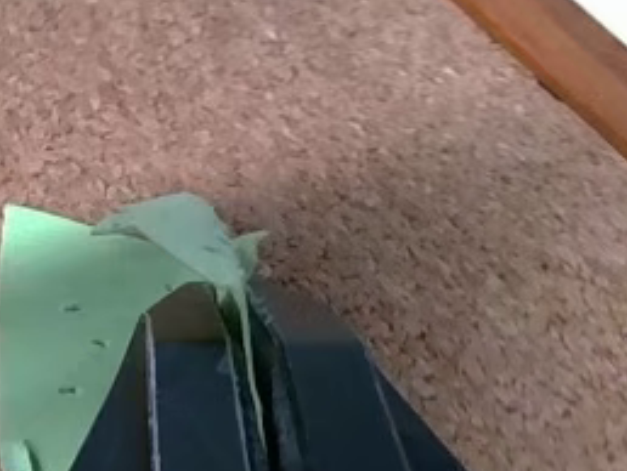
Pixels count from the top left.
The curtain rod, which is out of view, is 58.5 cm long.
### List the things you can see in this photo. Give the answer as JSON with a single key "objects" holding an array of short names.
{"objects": ["cork surface", "wooden edge", "green paper", "dark gripper fingers"]}

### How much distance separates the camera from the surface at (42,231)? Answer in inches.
Roughly 4.4 inches from the viewpoint.

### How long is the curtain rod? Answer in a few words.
58.5 cm

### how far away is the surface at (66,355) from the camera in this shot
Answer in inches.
The surface at (66,355) sits about 4.0 inches away.

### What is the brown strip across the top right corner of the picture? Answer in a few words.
A wooden edge or frame

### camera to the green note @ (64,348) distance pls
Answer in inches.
About 4.0 inches.

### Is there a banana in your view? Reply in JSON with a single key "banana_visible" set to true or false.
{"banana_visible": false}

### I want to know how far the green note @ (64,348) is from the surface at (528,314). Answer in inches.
About 2.3 inches apart.

